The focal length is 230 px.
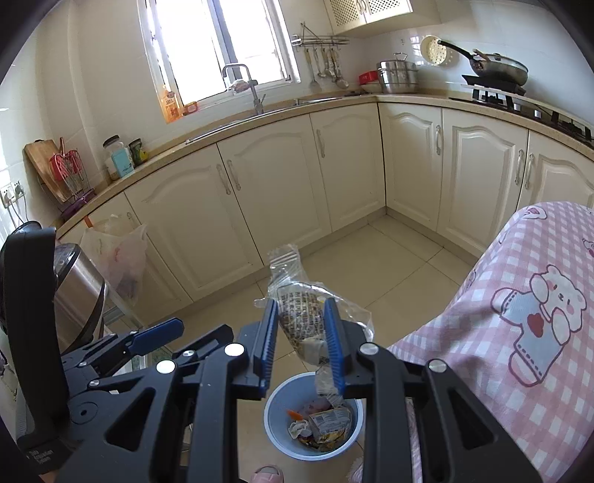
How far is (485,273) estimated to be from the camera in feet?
0.512

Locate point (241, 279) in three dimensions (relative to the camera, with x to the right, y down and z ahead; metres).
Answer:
(-0.298, 0.159, 1.160)

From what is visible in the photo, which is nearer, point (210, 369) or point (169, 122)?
point (210, 369)

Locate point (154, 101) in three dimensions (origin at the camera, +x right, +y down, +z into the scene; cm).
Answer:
(-84.3, -85.7, 92.7)

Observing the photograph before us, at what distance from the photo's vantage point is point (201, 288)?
1.067 metres

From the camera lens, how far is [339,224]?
50.36 inches

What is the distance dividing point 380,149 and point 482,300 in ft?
3.991

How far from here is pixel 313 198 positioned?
43.83 inches

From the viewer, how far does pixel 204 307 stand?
1.127m

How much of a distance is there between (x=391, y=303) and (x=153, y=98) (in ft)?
5.503

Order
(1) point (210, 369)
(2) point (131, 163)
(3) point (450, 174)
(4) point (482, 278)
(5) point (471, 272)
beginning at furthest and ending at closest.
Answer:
(2) point (131, 163), (3) point (450, 174), (5) point (471, 272), (4) point (482, 278), (1) point (210, 369)

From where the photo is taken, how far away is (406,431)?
4.1cm

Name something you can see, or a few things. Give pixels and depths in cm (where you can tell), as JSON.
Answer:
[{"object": "clear plastic wrapper", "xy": [303, 316]}, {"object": "plastic bag", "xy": [118, 260], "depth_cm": 66.9}, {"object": "bin", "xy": [276, 414], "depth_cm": 50.1}, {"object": "steel pot", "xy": [74, 293]}, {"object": "pink checked cloth", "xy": [520, 316]}]

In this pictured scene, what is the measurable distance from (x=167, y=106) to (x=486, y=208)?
1.755 m

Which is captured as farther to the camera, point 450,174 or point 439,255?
point 439,255

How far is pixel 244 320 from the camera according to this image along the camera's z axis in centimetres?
103.1

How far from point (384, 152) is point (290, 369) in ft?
3.922

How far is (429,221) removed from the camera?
1.098 metres
